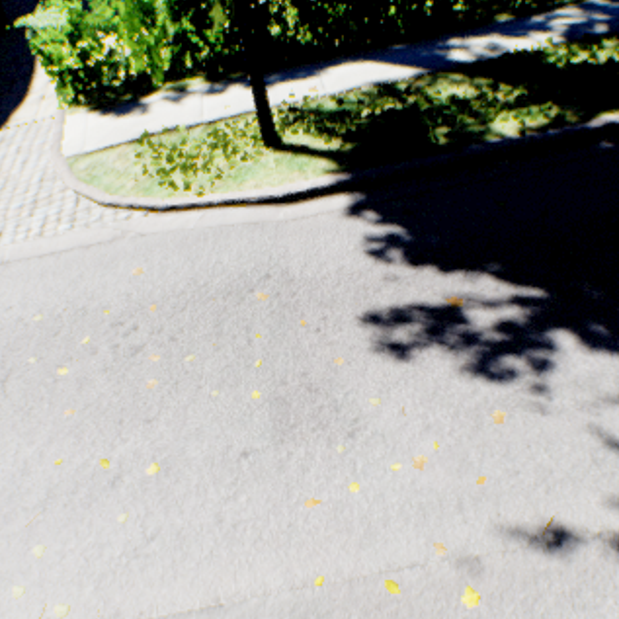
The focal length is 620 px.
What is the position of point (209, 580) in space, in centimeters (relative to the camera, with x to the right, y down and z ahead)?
(-65, 178, 390)

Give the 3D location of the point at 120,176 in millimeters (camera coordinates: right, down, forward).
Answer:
(-2334, -1588, 7870)

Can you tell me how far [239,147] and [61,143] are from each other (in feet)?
9.02

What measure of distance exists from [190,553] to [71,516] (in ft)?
3.32

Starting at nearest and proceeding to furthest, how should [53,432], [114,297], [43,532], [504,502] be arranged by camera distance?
1. [504,502]
2. [43,532]
3. [53,432]
4. [114,297]

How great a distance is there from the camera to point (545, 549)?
3720 mm

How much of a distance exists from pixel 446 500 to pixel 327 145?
4.80 metres

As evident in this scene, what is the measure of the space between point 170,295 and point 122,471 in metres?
2.00

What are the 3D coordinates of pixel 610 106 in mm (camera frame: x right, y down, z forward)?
(3308, -2196, 7181)

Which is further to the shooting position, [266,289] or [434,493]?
[266,289]

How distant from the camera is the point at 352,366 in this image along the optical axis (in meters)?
5.11

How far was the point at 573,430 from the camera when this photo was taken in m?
4.32

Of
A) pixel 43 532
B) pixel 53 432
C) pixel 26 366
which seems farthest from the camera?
pixel 26 366

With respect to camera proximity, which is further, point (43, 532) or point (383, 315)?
point (383, 315)

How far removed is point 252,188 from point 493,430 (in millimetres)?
4026

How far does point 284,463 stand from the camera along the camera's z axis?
449 cm

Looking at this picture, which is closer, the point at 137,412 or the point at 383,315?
the point at 137,412

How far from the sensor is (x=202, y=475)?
14.9 ft

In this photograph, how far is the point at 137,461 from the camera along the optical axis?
471 cm

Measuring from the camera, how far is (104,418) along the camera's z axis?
200 inches

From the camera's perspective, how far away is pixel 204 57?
10.4 metres

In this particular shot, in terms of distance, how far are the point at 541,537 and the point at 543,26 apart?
764 centimetres

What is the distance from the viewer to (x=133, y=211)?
24.2ft
